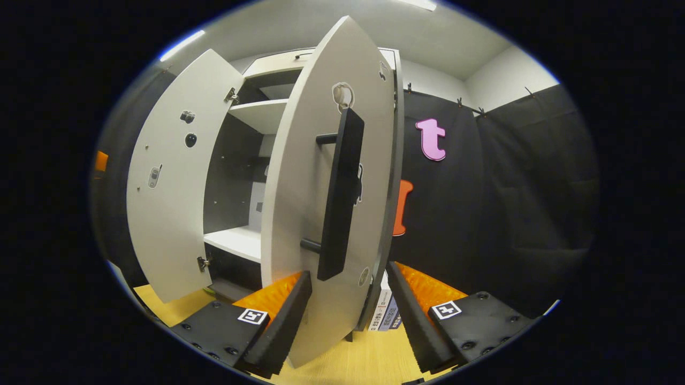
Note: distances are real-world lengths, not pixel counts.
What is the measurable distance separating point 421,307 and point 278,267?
0.110 metres

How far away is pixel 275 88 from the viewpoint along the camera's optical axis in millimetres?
498

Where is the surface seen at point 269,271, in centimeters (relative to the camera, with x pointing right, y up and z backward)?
(-5.8, -6.7, -11.5)

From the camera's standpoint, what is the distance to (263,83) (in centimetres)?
44.4

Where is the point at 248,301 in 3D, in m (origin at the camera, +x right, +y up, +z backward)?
(-0.060, -0.076, -0.077)

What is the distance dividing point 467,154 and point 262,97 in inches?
44.42

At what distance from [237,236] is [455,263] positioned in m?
1.084

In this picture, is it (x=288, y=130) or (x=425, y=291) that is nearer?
(x=425, y=291)

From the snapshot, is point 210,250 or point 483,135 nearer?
point 210,250

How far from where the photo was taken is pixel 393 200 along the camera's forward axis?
0.345 meters

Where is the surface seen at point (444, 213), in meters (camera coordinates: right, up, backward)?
(0.540, -0.101, -0.800)

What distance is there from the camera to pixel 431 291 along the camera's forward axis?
8.6 centimetres

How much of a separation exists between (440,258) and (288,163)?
970 mm

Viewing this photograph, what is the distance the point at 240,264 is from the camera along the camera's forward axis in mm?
559

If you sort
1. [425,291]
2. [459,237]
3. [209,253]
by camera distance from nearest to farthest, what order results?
[425,291] → [209,253] → [459,237]

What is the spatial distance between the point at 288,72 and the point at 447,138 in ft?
3.011

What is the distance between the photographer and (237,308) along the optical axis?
63mm

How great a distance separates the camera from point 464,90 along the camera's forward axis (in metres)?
1.330

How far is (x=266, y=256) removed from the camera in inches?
4.57

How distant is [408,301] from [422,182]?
2.769 ft

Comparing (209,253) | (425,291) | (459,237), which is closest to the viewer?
(425,291)

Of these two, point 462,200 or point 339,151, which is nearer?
point 339,151

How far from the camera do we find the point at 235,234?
0.479 m
